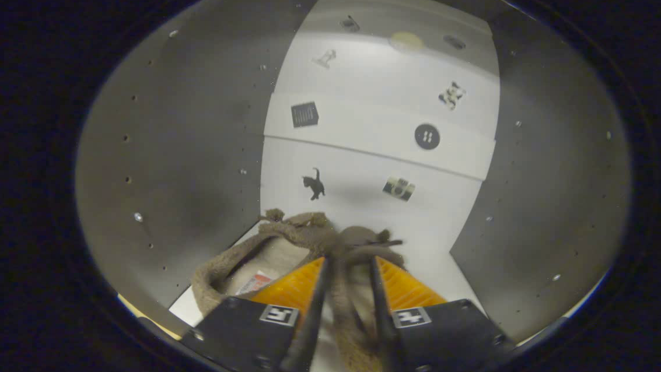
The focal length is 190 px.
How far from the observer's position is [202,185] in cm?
15.8

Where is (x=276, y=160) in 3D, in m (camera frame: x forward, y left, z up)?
(0.267, 0.080, 0.043)

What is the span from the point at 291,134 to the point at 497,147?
1.008ft

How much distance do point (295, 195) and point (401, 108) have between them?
206 millimetres

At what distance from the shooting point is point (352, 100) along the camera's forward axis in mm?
224

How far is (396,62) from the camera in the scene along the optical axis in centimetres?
19.5

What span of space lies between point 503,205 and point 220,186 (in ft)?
1.15

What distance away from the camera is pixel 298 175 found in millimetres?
268

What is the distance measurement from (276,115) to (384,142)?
0.16 meters

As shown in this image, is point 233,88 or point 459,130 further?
point 459,130

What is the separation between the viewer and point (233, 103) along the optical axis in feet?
0.54

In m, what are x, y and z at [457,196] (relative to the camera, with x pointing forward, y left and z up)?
(0.234, -0.188, -0.019)

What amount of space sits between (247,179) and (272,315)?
223 millimetres

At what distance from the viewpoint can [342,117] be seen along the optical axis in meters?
0.23

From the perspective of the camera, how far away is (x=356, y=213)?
0.27 metres

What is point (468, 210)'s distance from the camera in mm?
235

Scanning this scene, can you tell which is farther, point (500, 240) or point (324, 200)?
point (324, 200)

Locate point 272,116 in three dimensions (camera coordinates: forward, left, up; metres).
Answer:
(0.246, 0.087, 0.114)

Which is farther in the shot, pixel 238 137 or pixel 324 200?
pixel 324 200

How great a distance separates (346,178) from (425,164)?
0.11m

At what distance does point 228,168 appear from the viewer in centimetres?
19.9
